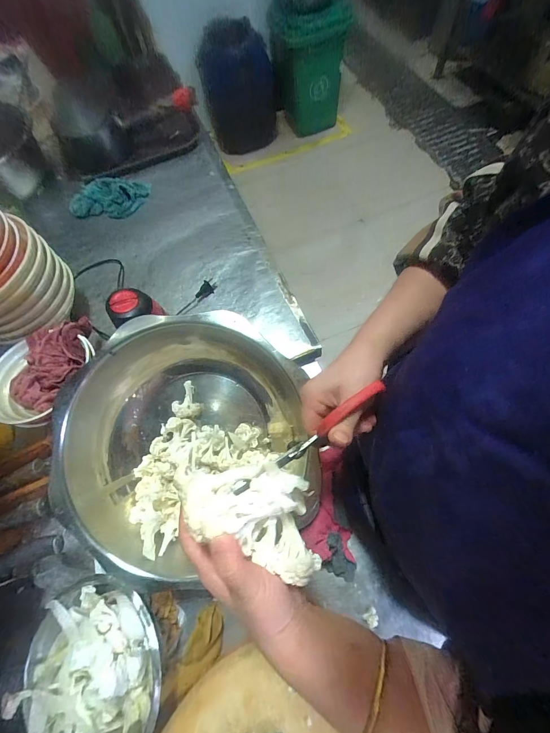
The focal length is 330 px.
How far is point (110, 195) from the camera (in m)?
0.829
